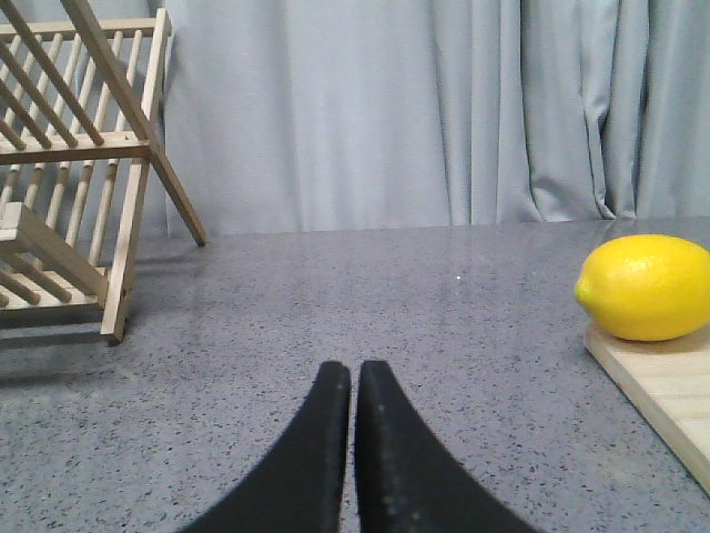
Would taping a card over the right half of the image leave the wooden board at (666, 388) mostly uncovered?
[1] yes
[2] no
2
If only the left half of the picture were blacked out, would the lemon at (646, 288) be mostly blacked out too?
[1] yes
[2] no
2
